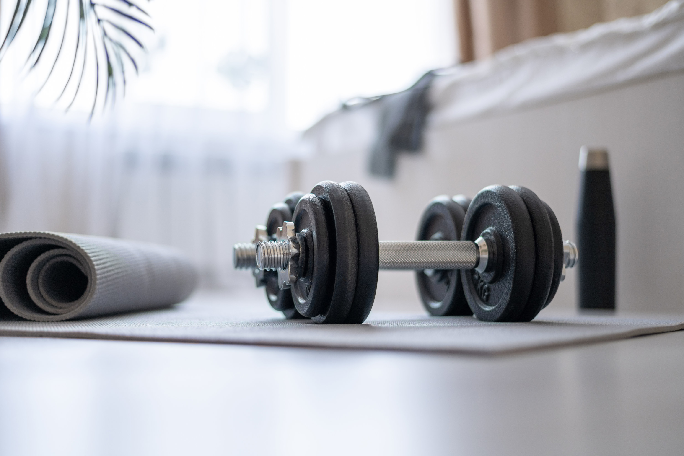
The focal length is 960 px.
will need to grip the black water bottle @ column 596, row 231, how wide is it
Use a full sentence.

To grasp the black water bottle @ column 596, row 231, the gripper must open about 58 millimeters.

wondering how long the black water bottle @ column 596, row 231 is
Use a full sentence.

At its longest, the black water bottle @ column 596, row 231 measures roughly 250 millimeters.

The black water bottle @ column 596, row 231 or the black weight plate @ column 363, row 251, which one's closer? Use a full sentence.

Of the black weight plate @ column 363, row 251 and the black water bottle @ column 596, row 231, the lower depth value goes to the black weight plate.

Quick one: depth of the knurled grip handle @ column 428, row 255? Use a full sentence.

The picture puts the knurled grip handle @ column 428, row 255 at a depth of 1161 millimeters.

